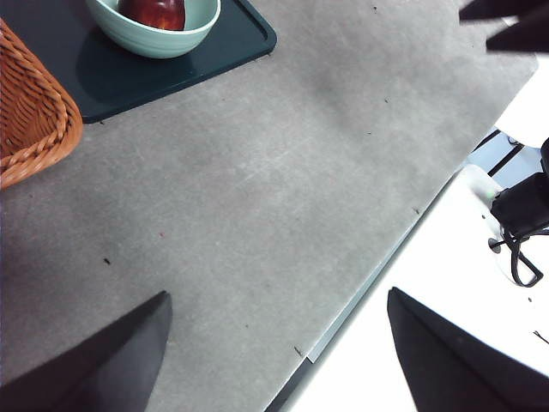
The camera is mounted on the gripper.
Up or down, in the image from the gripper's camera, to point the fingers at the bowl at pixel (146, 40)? Shift up, then it points at the bowl.
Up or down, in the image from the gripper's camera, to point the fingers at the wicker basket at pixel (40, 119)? Shift up, then it points at the wicker basket.
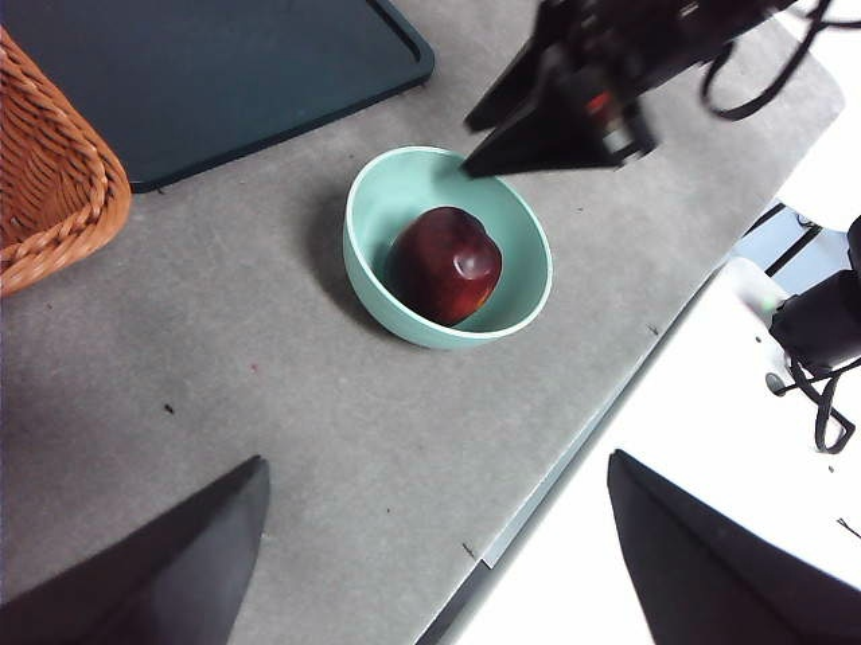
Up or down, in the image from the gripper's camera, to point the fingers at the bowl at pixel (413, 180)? Shift up, then it points at the bowl.
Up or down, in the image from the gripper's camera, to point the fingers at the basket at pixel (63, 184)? Shift up, then it points at the basket.
